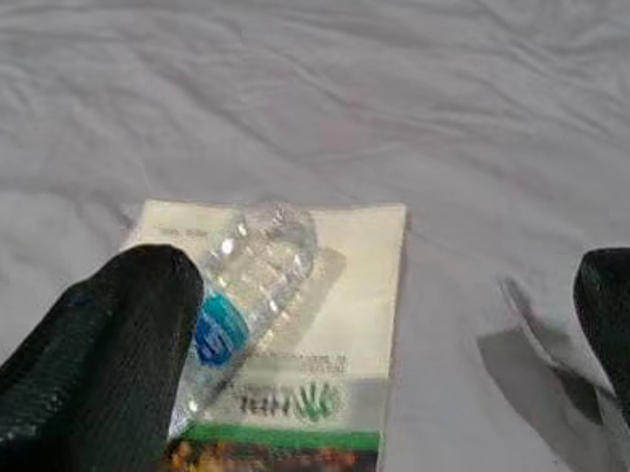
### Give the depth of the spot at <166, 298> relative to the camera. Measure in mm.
About 90 mm from the camera.

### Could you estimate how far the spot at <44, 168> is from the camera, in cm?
The camera is 55.5 cm from the spot at <44, 168>.

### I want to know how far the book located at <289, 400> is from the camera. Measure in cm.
It's 36.2 cm away.

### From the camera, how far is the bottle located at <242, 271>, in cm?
About 41.9 cm from the camera.

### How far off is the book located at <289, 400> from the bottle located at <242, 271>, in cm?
Around 9.4 cm.

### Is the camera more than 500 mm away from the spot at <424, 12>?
yes

